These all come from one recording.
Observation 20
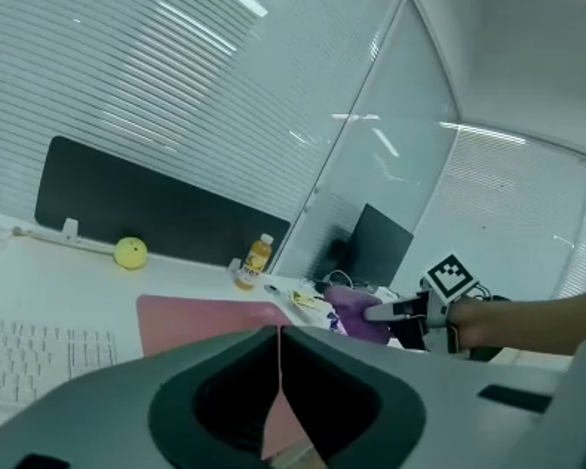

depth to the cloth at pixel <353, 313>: 38 centimeters.
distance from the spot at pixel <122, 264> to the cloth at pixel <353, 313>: 53 centimeters.
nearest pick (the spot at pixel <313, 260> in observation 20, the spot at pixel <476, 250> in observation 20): The spot at pixel <313, 260> in observation 20.
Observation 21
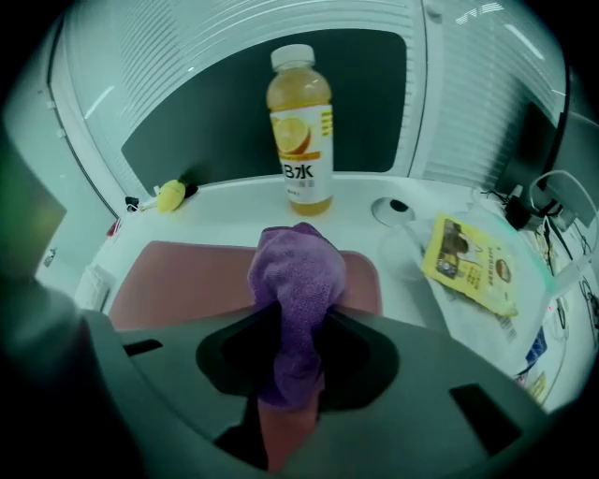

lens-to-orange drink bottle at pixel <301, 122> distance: 11 centimeters.
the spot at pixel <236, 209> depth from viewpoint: 24 centimeters.
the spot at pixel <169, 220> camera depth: 27 centimeters.
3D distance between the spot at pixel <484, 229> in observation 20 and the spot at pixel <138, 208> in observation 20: 201 centimeters.
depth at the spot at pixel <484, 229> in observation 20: 138 centimeters.
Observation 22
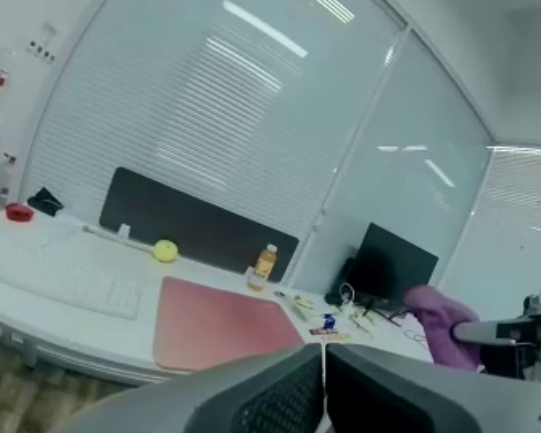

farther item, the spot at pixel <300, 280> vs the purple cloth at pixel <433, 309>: The spot at pixel <300, 280>.
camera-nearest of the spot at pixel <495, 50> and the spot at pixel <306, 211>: The spot at pixel <306, 211>.
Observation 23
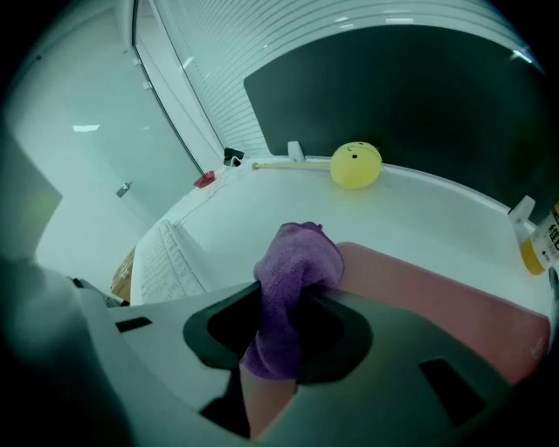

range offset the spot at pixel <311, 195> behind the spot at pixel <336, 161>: 4 centimeters.
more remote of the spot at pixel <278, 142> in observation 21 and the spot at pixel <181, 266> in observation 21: The spot at pixel <181, 266> in observation 21.
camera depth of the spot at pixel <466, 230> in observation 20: 146 centimeters.
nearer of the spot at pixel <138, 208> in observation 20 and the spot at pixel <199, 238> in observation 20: The spot at pixel <138, 208> in observation 20.
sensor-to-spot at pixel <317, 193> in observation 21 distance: 17 centimeters.
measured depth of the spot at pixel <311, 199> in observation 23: 22 centimeters.
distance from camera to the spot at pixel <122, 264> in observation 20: 46 centimeters.
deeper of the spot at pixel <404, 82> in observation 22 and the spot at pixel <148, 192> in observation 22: The spot at pixel <404, 82> in observation 22.
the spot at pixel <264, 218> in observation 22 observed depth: 104 centimeters.
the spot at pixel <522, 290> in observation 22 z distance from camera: 98 centimeters.
